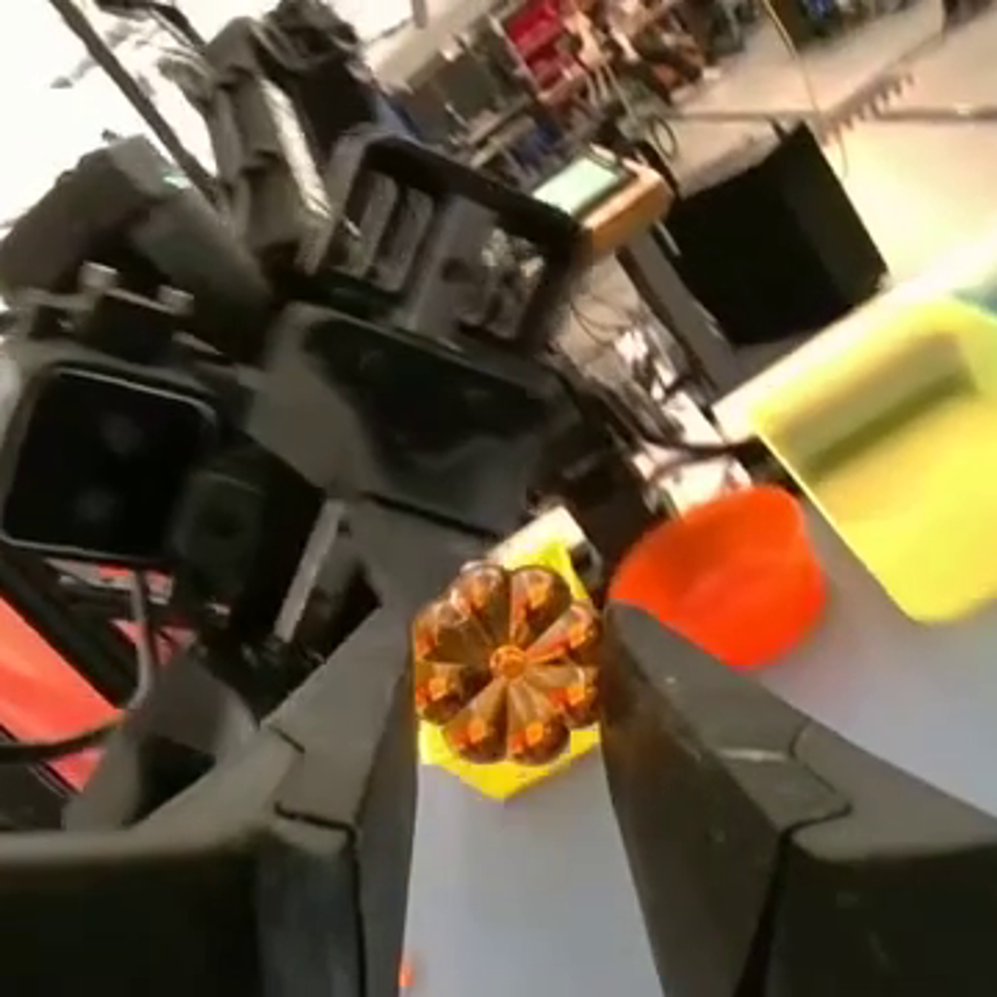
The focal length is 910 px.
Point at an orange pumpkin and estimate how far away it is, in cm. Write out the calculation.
Pixel: (508, 638)
Opposite edges: (506, 569), (506, 760)
Size in pixels = 760 - 569 = 191 px
Real size: about 2.1 cm
Distance from the camera = focal length * real size / size in pixels = 910 * 2.1 / 191 = 10.0 cm
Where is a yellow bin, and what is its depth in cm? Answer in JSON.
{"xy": [945, 433], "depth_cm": 50.5}
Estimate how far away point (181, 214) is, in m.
0.252
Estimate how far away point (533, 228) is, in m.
0.198
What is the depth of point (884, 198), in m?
3.136
